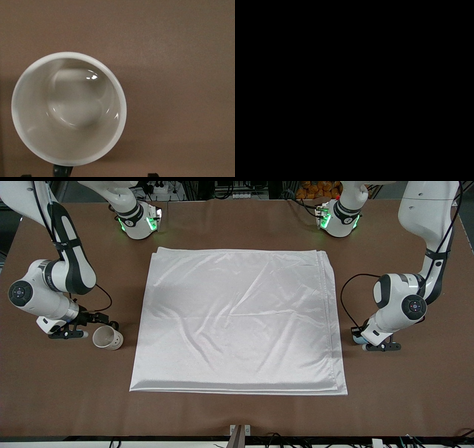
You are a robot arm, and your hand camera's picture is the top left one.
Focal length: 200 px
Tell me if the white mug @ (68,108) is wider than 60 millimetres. Yes.
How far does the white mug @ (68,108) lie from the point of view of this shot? About 9.7 inches from the camera.
